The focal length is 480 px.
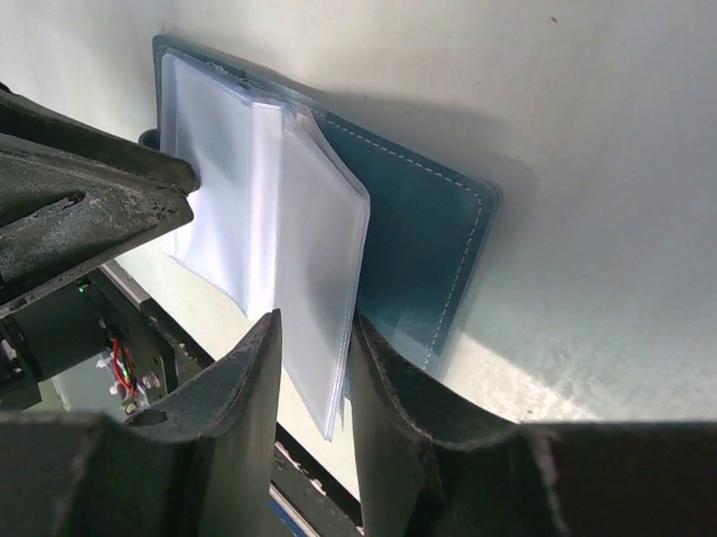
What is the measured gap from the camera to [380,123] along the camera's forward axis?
0.455ft

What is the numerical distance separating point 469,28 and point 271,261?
4.26 inches

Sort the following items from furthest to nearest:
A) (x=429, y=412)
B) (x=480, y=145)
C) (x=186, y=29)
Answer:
(x=186, y=29) > (x=480, y=145) > (x=429, y=412)

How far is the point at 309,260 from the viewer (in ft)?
0.525

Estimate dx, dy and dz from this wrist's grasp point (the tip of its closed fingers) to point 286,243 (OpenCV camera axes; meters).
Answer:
(-0.012, -0.026, 0.024)

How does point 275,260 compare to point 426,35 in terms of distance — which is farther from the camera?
point 275,260

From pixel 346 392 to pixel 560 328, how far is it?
9.2cm

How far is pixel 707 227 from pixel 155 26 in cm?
20.1

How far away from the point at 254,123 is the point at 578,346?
0.118 metres

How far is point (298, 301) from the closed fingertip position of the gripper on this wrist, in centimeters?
2.5

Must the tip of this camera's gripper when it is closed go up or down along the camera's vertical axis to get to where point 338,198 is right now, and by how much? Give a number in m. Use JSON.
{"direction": "up", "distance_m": 0.037}

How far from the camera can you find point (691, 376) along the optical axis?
0.111 m

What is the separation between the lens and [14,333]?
1.053 ft

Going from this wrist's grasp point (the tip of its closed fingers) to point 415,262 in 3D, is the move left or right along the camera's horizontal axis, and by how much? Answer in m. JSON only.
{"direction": "right", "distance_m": 0.031}

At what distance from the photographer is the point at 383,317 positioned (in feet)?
0.534

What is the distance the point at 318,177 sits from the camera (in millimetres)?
146

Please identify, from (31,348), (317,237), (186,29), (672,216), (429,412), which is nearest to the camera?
(429,412)

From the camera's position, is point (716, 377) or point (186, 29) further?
point (186, 29)

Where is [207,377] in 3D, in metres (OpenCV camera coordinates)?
(-0.029, 0.021, 0.091)

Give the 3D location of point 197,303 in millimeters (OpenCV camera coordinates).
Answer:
(-92, 20, 270)

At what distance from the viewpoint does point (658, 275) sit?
0.107 m

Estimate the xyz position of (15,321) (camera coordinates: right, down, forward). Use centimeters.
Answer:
(-24.5, 3.8, 32.3)

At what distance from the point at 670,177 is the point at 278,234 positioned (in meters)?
0.120

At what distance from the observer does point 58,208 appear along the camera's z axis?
0.150 meters

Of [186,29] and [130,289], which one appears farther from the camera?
[130,289]

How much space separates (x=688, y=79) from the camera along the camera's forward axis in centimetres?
9.1

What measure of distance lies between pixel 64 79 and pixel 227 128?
176 mm
